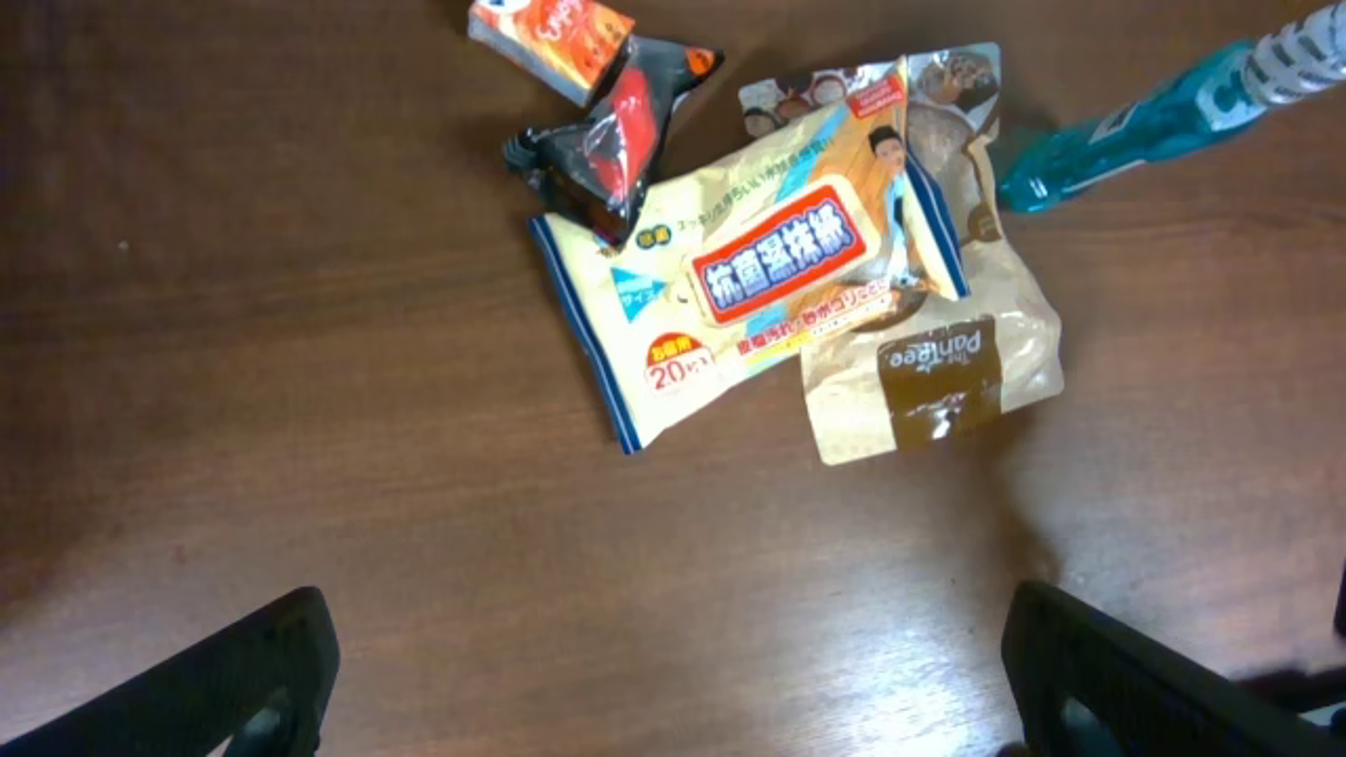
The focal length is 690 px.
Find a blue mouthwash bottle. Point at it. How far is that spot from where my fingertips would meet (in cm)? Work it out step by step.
Where the fingertips would meet: pixel (667, 621), depth ≈ 9.5 cm
Blue mouthwash bottle: pixel (1269, 72), depth ≈ 29.3 cm
Ahead = object depth - fingertip depth = 29.3 - 9.5 = 19.8 cm
Right of the fingertips ≈ 25.8 cm
Down from the fingertips ≈ -16.6 cm
Total distance = √(ahead² + right² + down²) = √(19.8² + 25.8² + (-16.6)²) = 36.5 cm
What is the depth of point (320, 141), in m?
0.358
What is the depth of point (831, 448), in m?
0.404
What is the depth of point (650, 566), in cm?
38.1
